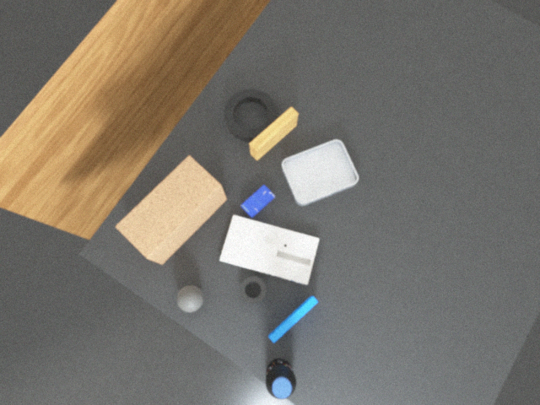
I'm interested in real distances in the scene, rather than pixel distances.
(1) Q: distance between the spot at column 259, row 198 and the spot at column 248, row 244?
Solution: Approx. 9.7 centimetres.
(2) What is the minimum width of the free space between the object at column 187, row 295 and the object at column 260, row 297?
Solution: Approx. 7.2 centimetres.
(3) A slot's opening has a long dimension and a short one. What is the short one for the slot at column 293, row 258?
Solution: Approx. 1.3 centimetres.
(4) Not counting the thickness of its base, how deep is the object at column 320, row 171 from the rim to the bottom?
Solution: Approx. 1.6 centimetres.
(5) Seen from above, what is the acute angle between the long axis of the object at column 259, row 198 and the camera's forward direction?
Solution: Approx. 46 degrees.
